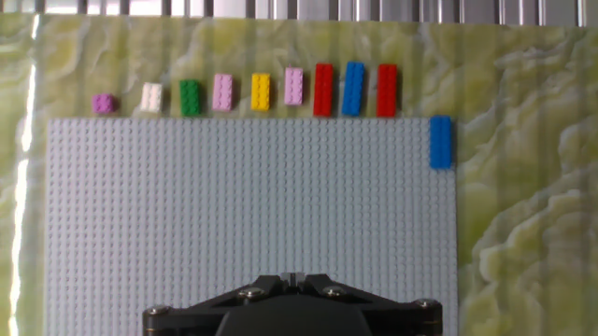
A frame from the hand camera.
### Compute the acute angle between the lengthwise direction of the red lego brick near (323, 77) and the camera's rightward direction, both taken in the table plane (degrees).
88 degrees

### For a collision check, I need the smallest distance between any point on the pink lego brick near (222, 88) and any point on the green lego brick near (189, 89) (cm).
1 centimeter

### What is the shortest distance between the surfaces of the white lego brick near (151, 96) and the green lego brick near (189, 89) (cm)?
2 centimeters

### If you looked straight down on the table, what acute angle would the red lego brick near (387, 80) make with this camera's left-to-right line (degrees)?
90 degrees

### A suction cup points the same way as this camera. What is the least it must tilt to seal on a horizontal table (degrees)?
2 degrees

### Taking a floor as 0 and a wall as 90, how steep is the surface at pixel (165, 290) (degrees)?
0 degrees

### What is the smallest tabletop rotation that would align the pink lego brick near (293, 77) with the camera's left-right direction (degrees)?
90 degrees

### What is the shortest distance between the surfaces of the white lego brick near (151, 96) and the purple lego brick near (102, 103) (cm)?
2 centimeters

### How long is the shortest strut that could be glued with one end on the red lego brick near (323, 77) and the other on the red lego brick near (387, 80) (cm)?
4 centimeters

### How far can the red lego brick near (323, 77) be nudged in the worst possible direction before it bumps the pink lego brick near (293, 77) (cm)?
1 centimeter

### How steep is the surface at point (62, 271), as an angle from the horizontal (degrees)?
0 degrees

